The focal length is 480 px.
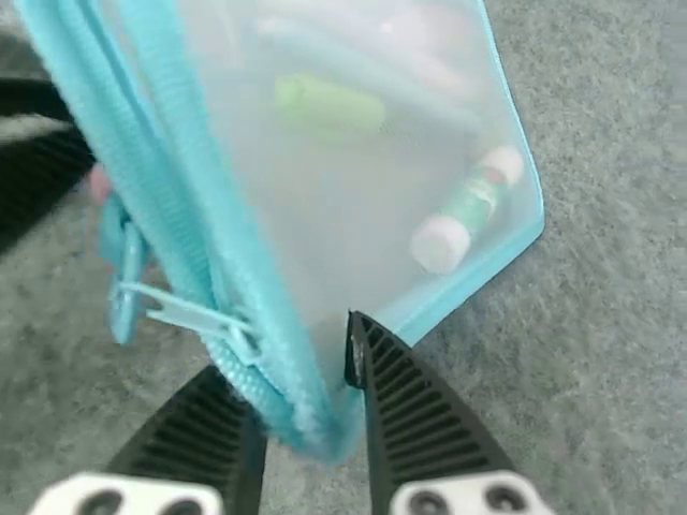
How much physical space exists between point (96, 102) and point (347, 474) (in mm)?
177

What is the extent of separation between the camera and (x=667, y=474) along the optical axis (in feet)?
0.77

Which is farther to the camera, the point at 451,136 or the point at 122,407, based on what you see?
the point at 451,136

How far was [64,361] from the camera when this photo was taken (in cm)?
19.8

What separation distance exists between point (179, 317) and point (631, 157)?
0.26m

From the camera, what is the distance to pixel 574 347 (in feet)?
0.78

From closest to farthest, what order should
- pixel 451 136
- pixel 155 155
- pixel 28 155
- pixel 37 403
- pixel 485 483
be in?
pixel 485 483
pixel 155 155
pixel 28 155
pixel 37 403
pixel 451 136

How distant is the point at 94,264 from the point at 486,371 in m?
0.18

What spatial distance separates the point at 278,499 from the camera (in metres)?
0.20

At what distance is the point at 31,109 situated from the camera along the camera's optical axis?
13.1 centimetres

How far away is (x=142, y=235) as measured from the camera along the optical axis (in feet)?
0.34

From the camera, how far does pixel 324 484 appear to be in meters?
0.21

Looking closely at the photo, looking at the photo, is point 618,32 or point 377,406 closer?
point 377,406

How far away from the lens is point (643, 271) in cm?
25.3

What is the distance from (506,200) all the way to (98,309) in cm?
19.1

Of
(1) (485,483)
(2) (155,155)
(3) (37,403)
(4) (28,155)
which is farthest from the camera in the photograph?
(3) (37,403)

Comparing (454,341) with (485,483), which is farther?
(454,341)

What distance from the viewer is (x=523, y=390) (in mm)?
230

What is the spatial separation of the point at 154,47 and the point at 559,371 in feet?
0.72

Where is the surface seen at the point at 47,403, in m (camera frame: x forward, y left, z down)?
(0.194, 0.123, 0.059)

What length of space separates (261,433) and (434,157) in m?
0.17

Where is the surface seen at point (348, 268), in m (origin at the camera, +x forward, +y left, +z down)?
(0.215, 0.002, 0.005)

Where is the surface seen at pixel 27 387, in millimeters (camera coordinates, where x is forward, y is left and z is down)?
(194, 131, 52)
